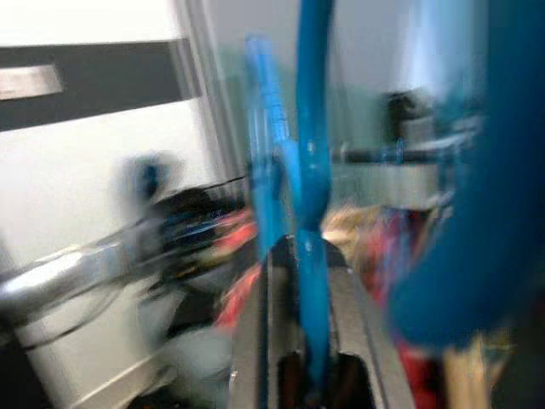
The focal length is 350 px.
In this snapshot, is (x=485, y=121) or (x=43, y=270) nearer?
(x=485, y=121)

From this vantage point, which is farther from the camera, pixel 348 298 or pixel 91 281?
pixel 91 281

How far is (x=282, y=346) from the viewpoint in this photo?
6.5 cm

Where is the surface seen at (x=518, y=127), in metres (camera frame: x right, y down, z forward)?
(0.046, -0.013, 0.064)

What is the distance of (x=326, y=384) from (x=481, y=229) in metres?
0.046

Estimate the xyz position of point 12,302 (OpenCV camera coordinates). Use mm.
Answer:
(-258, 105, 340)

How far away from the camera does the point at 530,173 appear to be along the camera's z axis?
0.064 metres

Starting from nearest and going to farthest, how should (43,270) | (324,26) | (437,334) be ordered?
(324,26)
(437,334)
(43,270)

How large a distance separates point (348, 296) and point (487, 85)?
5.0 centimetres

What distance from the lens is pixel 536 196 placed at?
0.066 m

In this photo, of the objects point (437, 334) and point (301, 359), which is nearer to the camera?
point (301, 359)

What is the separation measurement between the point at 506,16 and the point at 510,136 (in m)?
0.021

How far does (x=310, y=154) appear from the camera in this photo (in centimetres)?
6.8

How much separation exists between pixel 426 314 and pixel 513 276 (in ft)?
0.078

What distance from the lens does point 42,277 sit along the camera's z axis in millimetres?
354

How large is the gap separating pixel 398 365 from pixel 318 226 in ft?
0.100

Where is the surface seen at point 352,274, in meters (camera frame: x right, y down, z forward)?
(0.019, 0.018, 0.083)

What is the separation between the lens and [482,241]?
0.247 feet

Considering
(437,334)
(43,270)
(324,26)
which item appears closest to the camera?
(324,26)

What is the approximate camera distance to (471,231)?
0.240 feet

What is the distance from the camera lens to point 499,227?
0.072 m

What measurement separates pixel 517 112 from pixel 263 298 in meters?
0.062

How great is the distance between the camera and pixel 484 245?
76mm
